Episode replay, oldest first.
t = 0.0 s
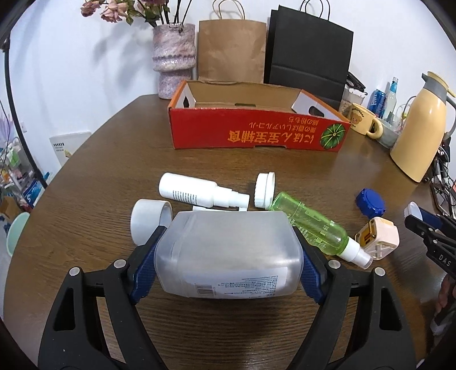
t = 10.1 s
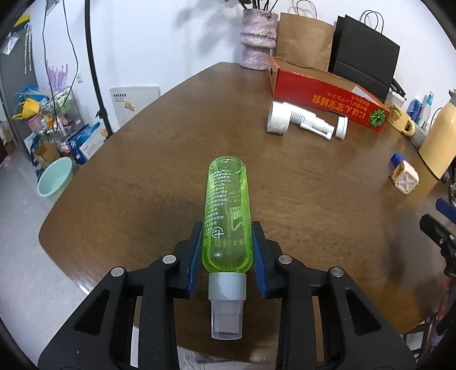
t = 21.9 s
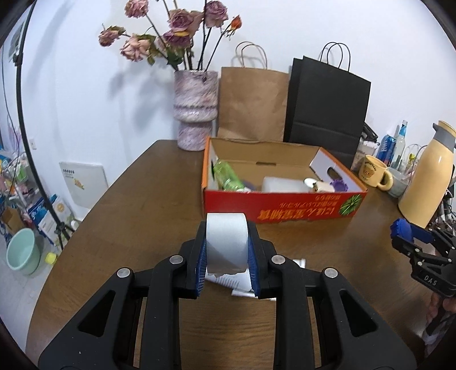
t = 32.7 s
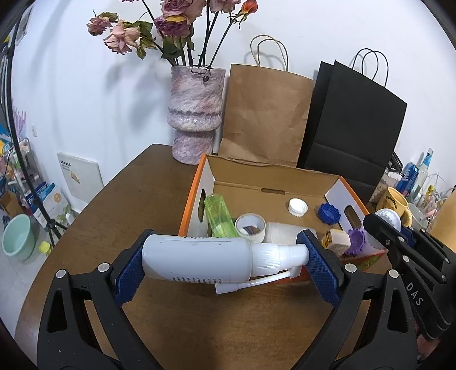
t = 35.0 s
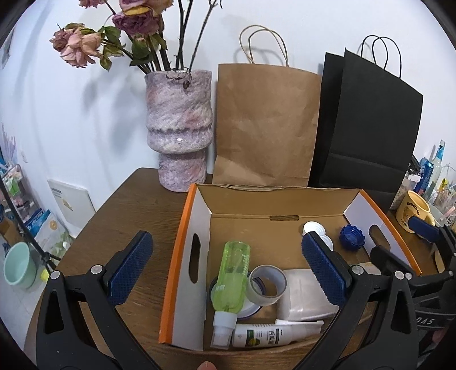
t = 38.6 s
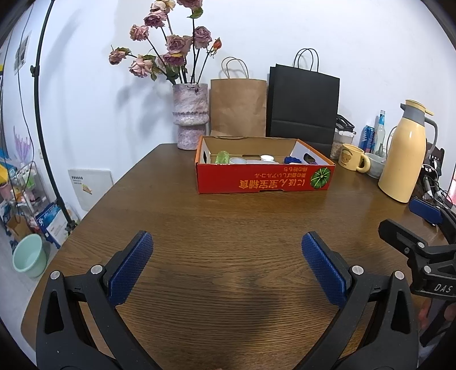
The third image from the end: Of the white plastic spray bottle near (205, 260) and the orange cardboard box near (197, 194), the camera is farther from the orange cardboard box.
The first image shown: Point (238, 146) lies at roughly 275 mm from the camera.
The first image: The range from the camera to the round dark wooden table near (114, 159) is 242 mm.
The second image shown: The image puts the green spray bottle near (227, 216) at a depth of 102 mm.
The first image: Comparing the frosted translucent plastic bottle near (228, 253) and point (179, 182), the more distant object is point (179, 182).
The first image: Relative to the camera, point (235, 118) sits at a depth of 237 mm.
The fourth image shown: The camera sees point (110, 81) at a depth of 417 mm.
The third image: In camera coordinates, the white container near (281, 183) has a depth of 319 mm.
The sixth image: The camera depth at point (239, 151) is 554 mm.
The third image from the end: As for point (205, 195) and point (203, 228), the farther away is point (205, 195).
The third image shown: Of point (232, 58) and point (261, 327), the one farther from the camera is point (232, 58).
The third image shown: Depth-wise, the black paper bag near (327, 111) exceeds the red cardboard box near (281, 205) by 147 mm.
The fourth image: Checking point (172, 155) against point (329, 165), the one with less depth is point (329, 165).
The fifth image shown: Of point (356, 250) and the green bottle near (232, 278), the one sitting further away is point (356, 250).
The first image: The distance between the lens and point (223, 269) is 77 mm.
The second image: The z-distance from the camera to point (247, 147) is 215 mm.
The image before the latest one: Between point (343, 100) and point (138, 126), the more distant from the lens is point (138, 126).
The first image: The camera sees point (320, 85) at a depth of 410 mm.
